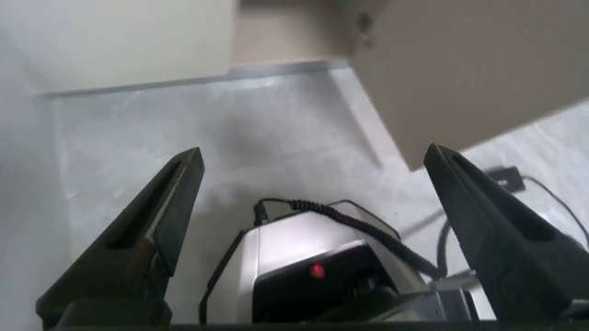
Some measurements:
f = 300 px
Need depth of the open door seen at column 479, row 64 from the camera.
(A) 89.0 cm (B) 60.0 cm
B
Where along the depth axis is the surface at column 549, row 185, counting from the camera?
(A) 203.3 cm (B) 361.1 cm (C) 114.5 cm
C
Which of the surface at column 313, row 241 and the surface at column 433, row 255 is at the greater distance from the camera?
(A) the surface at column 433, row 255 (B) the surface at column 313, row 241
A
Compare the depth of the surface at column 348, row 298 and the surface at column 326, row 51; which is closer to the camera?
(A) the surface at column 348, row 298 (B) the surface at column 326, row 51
A
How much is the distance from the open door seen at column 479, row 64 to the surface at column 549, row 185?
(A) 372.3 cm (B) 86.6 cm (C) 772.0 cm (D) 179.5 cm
B
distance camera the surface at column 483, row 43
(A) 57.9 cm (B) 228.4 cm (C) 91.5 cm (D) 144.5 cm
A
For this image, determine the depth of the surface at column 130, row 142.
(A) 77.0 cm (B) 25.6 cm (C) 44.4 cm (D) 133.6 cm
A
